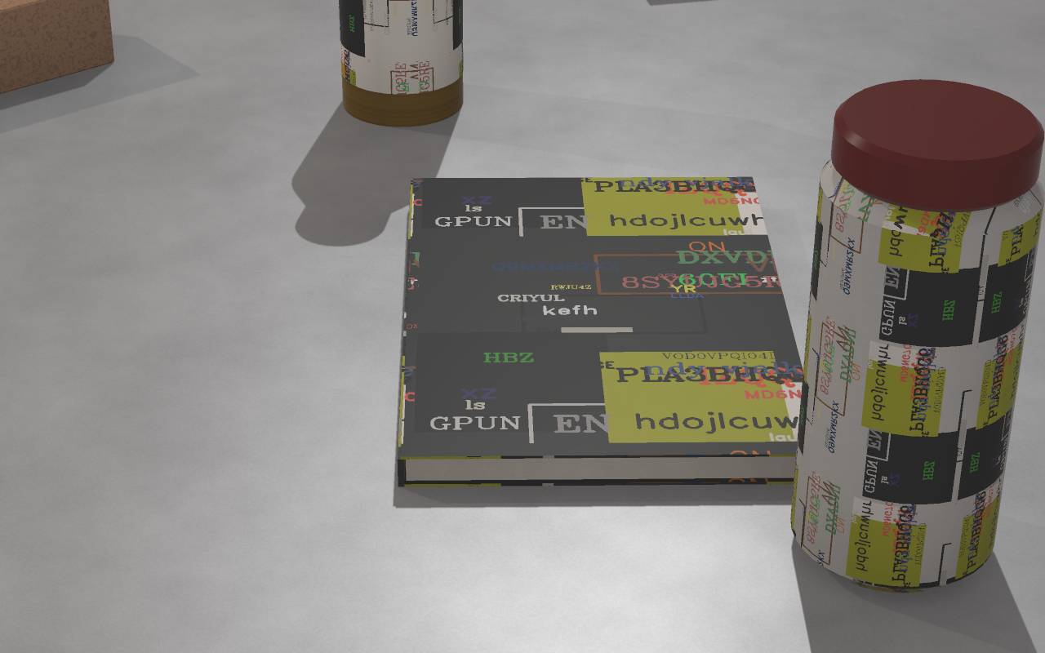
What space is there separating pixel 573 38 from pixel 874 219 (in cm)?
43.4

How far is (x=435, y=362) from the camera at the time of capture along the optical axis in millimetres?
709

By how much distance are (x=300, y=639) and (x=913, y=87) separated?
0.229m

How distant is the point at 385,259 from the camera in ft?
2.602

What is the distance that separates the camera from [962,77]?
3.093ft

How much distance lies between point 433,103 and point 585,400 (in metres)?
0.242

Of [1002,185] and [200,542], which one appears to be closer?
[1002,185]

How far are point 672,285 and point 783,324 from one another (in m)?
0.045

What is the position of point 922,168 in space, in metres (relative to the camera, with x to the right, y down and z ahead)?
(0.103, -0.041, 0.549)

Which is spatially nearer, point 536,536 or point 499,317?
point 536,536

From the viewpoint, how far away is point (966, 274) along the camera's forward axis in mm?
561

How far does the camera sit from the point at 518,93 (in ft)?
3.031

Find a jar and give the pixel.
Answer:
(915, 331)

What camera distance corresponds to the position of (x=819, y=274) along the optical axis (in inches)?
23.13

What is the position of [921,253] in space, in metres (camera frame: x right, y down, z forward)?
(0.104, -0.019, 0.558)

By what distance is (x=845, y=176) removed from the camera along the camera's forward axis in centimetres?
56.8

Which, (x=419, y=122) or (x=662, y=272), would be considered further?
(x=419, y=122)

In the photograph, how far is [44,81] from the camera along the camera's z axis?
93.0 centimetres
